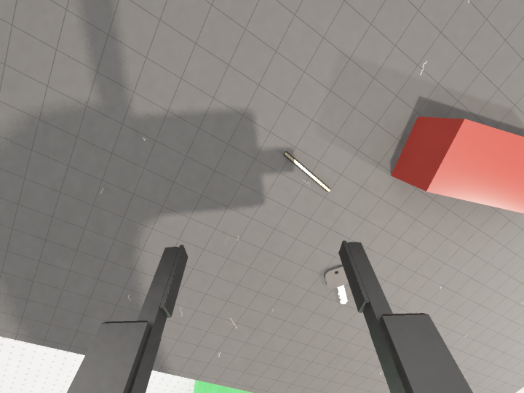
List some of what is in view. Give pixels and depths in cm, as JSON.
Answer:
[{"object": "key", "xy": [337, 281], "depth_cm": 22.6}, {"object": "block", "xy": [464, 162], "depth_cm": 15.0}]

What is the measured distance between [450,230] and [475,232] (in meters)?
0.03

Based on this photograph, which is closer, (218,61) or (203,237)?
(218,61)

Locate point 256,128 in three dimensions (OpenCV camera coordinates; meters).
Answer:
(-0.004, -0.051, 0.165)

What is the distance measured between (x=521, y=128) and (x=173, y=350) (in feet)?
1.28

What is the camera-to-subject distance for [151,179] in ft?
0.56

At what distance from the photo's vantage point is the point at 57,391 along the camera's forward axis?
1.28 meters

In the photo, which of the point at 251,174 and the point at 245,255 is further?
the point at 245,255

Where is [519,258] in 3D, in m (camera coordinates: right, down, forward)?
(0.285, 0.069, 0.246)

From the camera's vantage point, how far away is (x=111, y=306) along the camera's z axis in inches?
8.33

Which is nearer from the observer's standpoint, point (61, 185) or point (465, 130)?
point (465, 130)

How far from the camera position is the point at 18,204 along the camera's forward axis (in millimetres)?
168

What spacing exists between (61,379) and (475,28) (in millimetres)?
2032

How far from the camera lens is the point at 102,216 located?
178mm

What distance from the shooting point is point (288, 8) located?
0.14 meters

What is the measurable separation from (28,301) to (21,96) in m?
0.18

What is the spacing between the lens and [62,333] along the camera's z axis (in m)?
0.22

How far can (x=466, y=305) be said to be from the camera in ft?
0.87
